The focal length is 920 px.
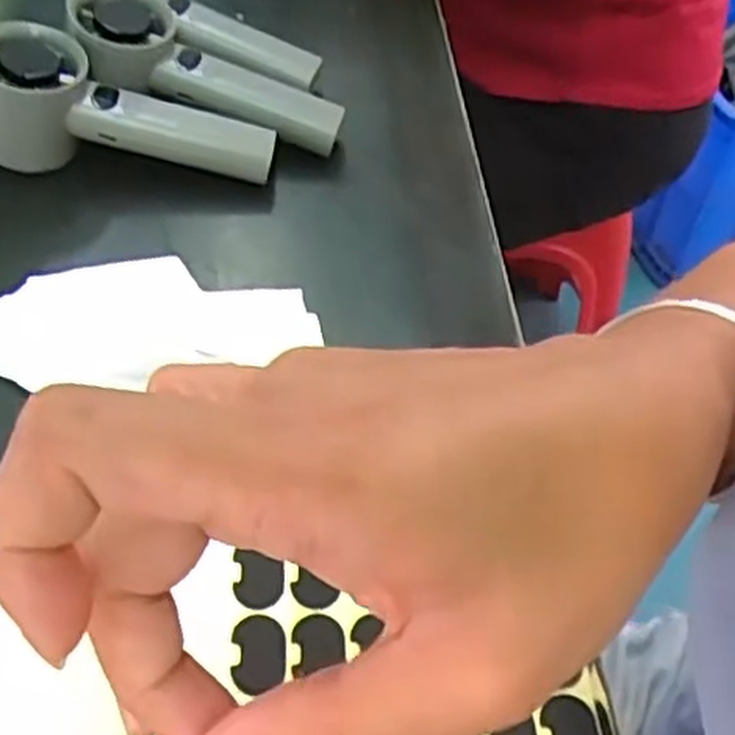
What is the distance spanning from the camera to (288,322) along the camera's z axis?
1.418ft

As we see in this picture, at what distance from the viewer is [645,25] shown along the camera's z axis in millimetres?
770

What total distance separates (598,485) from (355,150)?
397 mm

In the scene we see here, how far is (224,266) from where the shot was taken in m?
0.461

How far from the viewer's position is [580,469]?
15.7 centimetres

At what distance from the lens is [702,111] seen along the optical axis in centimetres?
86.9

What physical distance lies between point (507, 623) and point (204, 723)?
0.062m

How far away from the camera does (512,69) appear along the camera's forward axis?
78.5cm

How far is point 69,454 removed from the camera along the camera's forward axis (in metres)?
0.134

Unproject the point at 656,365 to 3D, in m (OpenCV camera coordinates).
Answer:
(0.062, -0.001, 0.200)

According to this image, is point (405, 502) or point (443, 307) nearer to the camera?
point (405, 502)

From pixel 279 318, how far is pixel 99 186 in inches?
5.36

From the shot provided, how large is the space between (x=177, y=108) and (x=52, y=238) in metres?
0.095

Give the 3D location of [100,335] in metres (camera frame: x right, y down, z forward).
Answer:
(-0.121, -0.015, 0.416)

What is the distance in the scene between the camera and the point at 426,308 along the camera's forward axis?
1.559 feet

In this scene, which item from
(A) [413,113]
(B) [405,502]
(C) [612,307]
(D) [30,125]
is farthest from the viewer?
(C) [612,307]

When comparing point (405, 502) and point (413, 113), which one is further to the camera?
point (413, 113)

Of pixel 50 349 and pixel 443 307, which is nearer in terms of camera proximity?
pixel 50 349

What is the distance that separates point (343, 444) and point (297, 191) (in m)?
0.380

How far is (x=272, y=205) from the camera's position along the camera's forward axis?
502 millimetres

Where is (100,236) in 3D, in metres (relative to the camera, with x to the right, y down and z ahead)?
(-0.141, -0.069, 0.483)

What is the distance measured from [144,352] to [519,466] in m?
0.291

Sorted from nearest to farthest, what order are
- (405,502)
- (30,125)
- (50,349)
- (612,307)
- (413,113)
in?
(405,502) < (50,349) < (30,125) < (413,113) < (612,307)
